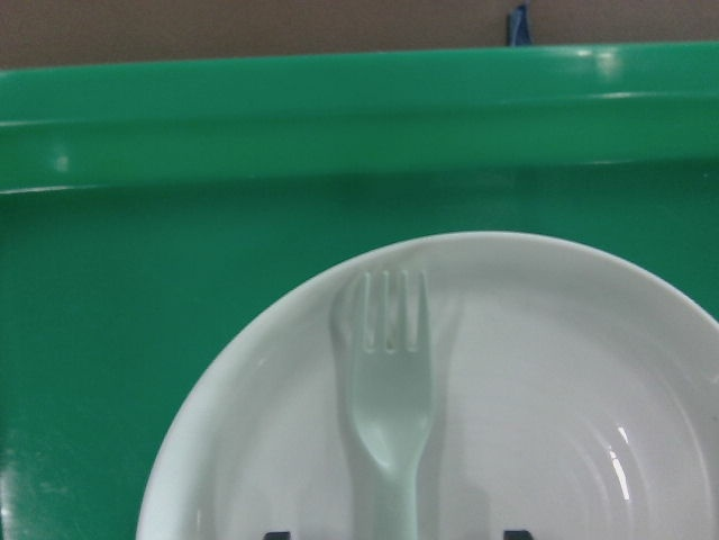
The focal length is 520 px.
Say whether point [30, 492] is located less than 7.7 cm from the camera that shot this.

No

Depth of point [480, 524] from the viewer (cm)? Reply in plain English.

I'd say 15.6 cm.

What's the straight distance from point [117, 90] over to point [480, 524] (cm)? Reply in plain English.

Straight line: 15.4 cm.

